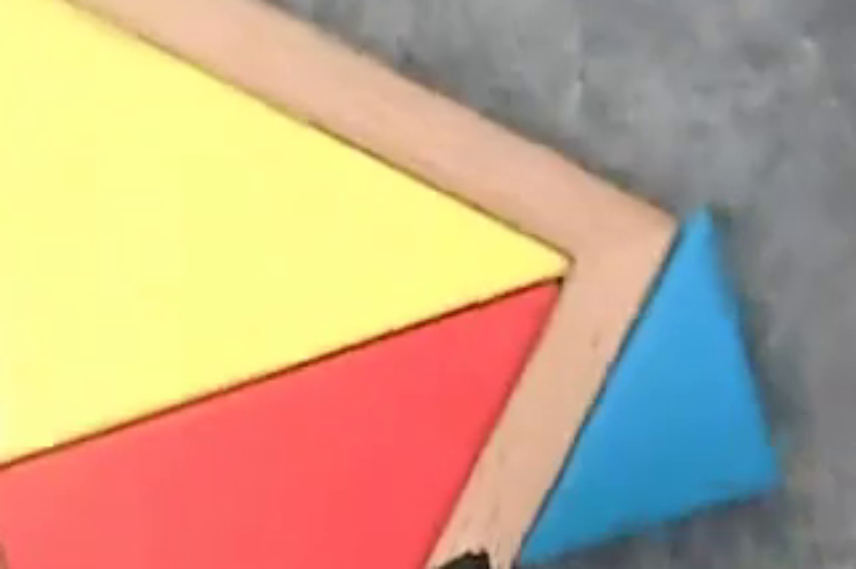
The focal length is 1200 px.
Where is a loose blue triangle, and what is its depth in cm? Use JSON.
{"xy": [657, 405], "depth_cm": 15.1}
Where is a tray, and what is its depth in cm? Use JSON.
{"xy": [245, 57], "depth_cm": 14.0}
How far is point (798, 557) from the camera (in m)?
0.164
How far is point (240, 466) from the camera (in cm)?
14.4
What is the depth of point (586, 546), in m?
0.159
